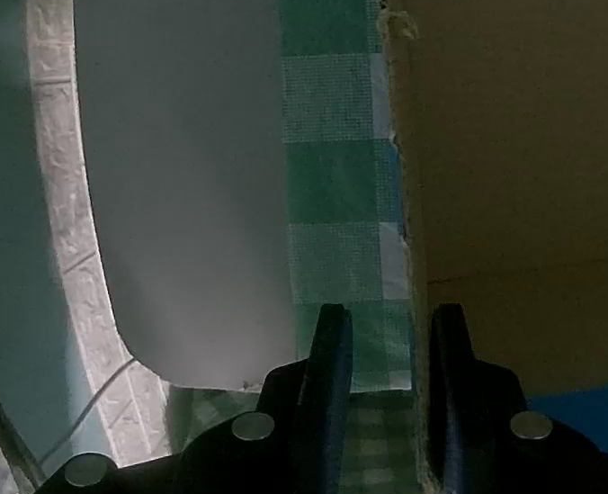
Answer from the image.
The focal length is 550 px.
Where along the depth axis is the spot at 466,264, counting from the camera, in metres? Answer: 0.192 metres.
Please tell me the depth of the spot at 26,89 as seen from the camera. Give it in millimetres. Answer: 484 millimetres.
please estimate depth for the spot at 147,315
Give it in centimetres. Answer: 22.3 centimetres.
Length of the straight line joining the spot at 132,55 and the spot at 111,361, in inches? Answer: 20.7 inches.
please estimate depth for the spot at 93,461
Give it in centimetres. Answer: 7.8 centimetres.
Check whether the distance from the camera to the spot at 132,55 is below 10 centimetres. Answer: No.
